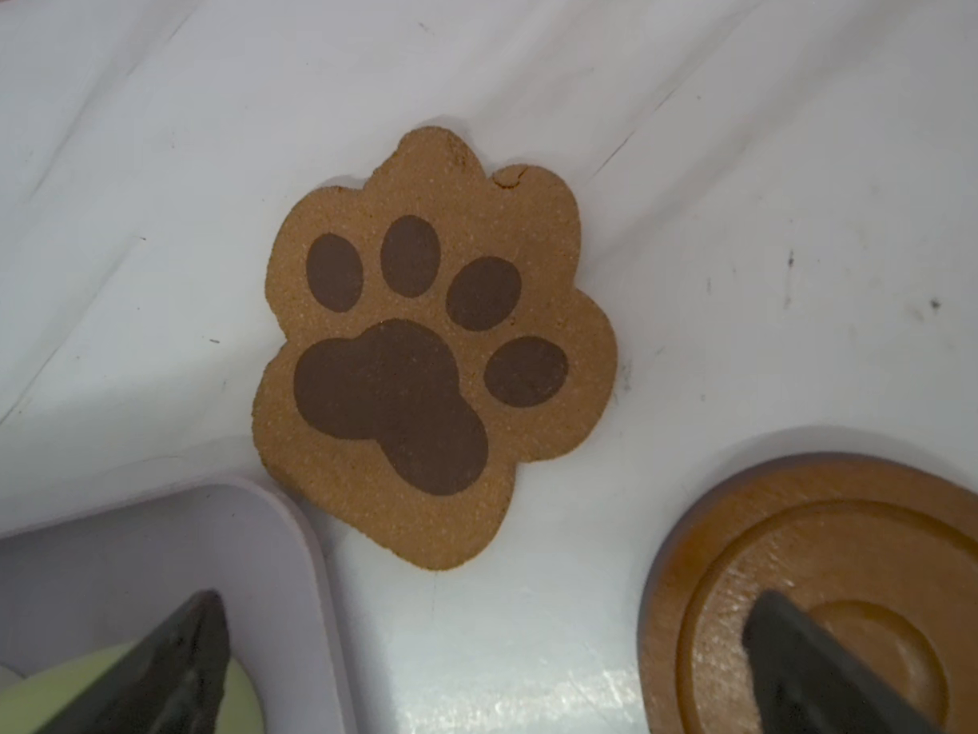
Prompt: Please find the distance between the wooden disc and the gripper's fingertips. Give it in centimeters.
Response: Around 11.7 cm to the wooden disc.

Prompt: How far is the paw coaster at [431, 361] from the fingertips, broken down into sideways, up-down and forward-back? Give it in centimeters.
Response: Looks like 1.3 cm left, 0.0 cm up and 8.3 cm forward.

Prompt: Is the gap between the fingertips and the tray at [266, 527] smaller than 5 cm?
Response: no

